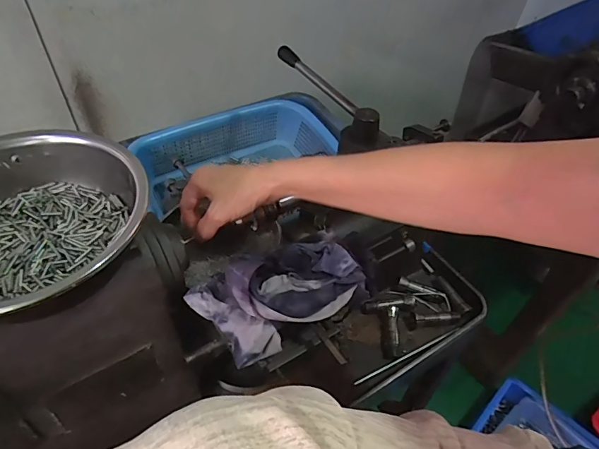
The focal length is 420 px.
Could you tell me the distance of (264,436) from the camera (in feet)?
0.857

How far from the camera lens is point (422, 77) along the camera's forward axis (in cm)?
116.4

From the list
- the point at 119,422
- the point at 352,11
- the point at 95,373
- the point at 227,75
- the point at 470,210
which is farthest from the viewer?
the point at 352,11

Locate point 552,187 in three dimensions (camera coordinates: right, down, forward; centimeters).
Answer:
(16.7, -2.5, 28.1)

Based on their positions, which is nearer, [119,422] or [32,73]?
[119,422]

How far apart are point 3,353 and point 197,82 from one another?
59.7cm

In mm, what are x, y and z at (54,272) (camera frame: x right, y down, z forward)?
(-188, 36, 324)

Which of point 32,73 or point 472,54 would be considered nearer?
point 32,73

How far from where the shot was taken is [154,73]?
2.493 feet

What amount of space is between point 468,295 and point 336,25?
27.51 inches

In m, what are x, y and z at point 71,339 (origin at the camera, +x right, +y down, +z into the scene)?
(-0.195, 0.098, 0.362)

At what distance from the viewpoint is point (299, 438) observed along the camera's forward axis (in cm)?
25.9

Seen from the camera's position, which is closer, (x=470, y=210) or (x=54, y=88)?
(x=470, y=210)

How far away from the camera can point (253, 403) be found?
27.8cm

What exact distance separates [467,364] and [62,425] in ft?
3.795

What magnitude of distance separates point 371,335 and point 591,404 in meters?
1.101

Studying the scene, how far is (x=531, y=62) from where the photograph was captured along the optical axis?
1.040 metres

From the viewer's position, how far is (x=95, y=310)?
36.4cm

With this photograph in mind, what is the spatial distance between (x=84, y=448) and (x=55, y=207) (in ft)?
0.836

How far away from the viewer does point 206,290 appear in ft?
1.334

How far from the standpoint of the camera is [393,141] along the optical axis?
534 millimetres

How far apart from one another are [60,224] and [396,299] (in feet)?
1.572

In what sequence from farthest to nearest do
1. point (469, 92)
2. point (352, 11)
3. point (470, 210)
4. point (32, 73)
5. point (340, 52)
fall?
point (469, 92) → point (340, 52) → point (352, 11) → point (32, 73) → point (470, 210)
